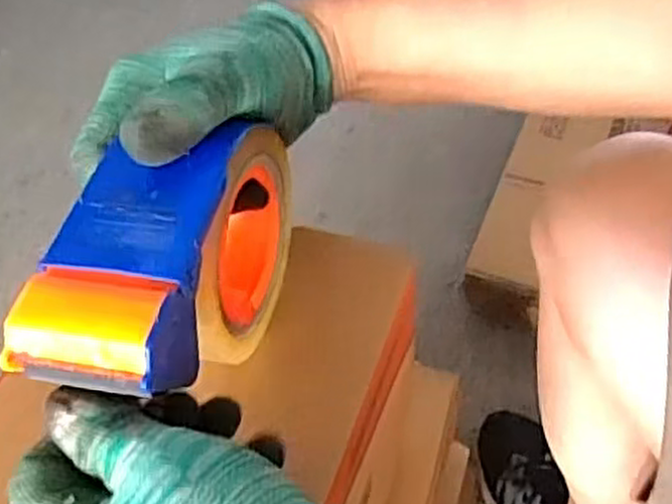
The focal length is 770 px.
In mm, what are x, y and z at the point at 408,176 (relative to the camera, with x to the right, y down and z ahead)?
(109, -113, 1150)

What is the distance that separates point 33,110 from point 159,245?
3.692ft

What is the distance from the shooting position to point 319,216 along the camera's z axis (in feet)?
3.74

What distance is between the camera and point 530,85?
0.40 metres

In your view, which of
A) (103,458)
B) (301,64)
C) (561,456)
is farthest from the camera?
(561,456)

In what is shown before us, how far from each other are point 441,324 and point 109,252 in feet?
2.21

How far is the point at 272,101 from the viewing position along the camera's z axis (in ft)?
1.14

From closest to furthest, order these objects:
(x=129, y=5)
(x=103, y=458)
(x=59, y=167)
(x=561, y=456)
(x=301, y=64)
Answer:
1. (x=103, y=458)
2. (x=301, y=64)
3. (x=561, y=456)
4. (x=59, y=167)
5. (x=129, y=5)

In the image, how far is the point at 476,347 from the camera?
2.993ft

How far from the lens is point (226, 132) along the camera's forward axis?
0.33 m

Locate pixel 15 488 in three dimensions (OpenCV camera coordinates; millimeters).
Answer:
(-111, 82, 265)

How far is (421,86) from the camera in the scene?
15.70 inches

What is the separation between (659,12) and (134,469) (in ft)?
1.04

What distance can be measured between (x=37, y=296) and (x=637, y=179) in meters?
0.35

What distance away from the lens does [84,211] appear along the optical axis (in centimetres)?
30.1

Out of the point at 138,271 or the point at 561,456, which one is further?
the point at 561,456

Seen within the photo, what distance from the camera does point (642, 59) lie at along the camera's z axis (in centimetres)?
38.4

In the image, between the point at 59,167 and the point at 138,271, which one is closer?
the point at 138,271

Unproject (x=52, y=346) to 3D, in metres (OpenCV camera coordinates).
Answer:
(-0.098, 0.033, 0.265)

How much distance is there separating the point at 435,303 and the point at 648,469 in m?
0.42

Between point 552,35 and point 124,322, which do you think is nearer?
point 124,322

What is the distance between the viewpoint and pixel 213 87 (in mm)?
311
